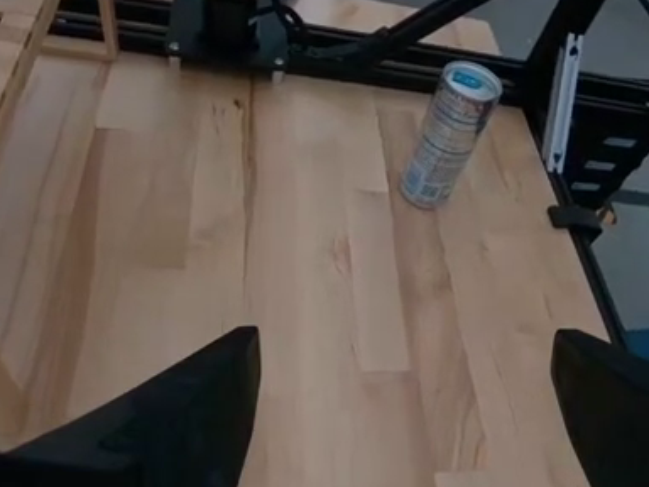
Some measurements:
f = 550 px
In the gripper frame, how far must I translate up or down so I'm aligned with the lone can in m? Leave out the unit. Count up as positive. -> 0.002
how much further forward from the jaw tips to the lone can
Measure in m. Leave out the unit. -> 0.385
How far should you strafe to line up with the lone can in m? Leave out the unit. Count right as positive. -> 0.054
